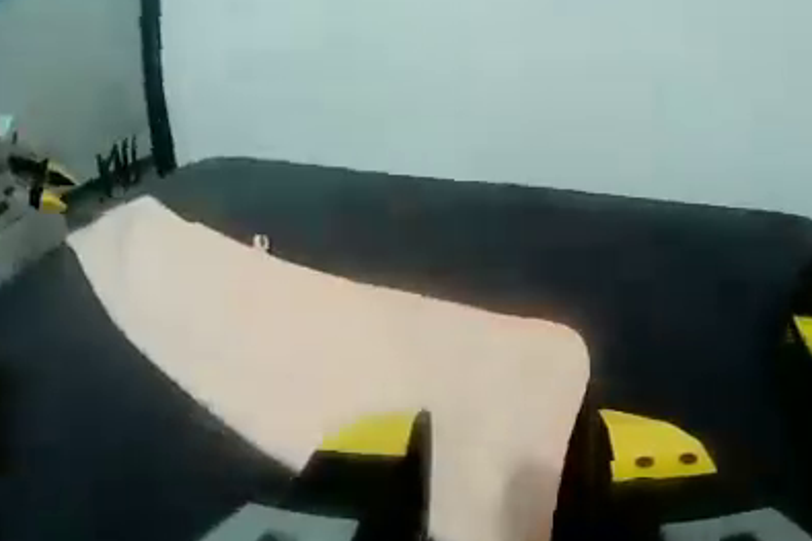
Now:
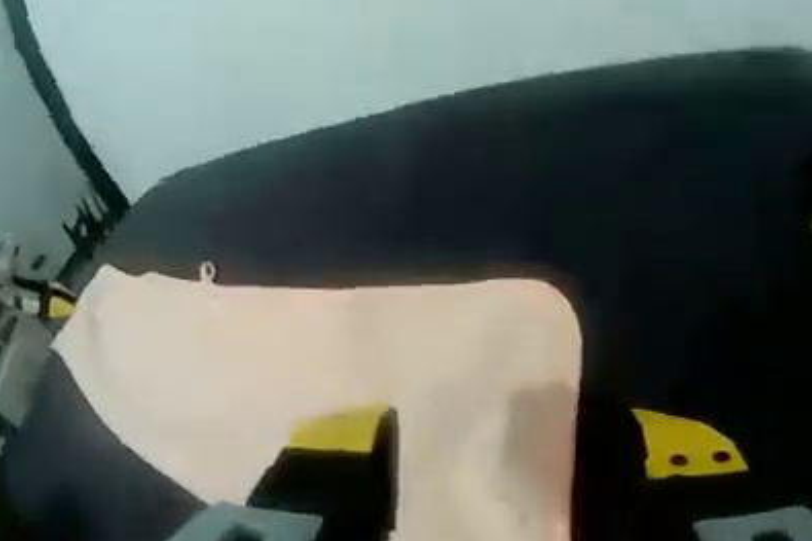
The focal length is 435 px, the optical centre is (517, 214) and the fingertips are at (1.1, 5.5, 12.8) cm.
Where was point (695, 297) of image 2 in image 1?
[682, 366]
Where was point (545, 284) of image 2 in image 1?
[569, 332]
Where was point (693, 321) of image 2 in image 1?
[677, 380]
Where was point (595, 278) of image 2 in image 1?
[606, 337]
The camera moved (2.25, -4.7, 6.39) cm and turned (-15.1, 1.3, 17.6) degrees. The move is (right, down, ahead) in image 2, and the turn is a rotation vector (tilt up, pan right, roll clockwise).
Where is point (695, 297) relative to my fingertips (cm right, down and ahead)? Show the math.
Match in image 1: (682, 366)
Lens distortion: large, but it has little effect on this depth
Corrected for the turn = (682, 366) rotated by (15.1, -1.3, -17.6) degrees = (684, 195)
Disparity in y = 195 - 297 = -102 px
Pixels from centre = 195 - 214 = -19 px
Depth = (focal length * move down - pixels from centre * move ahead) / disparity = (435 * (-4.7) - (-19) * 6.39) / (-102) = (-2044.5 - (-121.41)) / (-102) = -1923.09 / (-102) = 18.9 cm
Right of the camera ~ 8.3 cm
Down from the camera ~ 3.9 cm
Offset = (right, down, depth) - fingertips = (8.3, 3.9, 18.9) - (1.1, 5.5, 12.8) = (7.2, -1.6, 6.1) cm
Between the fingers? no
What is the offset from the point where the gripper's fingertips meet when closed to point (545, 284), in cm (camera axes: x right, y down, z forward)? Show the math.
Match in image 1: (569, 332)
Lens distortion: small
Corrected for the turn = (569, 332) rotated by (15.1, -1.3, -17.6) degrees = (573, 197)
Disparity in y = 197 - 284 = -87 px
Pixels from centre = 197 - 214 = -17 px
Depth = (focal length * move down - pixels from centre * move ahead) / disparity = (435 * (-4.7) - (-17) * 6.39) / (-87) = (-2044.5 - (-108.63)) / (-87) = -1935.87 / (-87) = 22.3 cm
Right of the camera = (x - centre x) * depth / focal length = (545 - 517) * 22.3 / 435 = 1.4 cm
Down from the camera = (y - centre y) * depth / focal length = (284 - 214) * 22.3 / 435 = 3.6 cm
Offset = (right, down, depth) - fingertips = (1.4, 3.6, 22.3) - (1.1, 5.5, 12.8) = (0.3, -1.9, 9.5) cm
Between the fingers? no
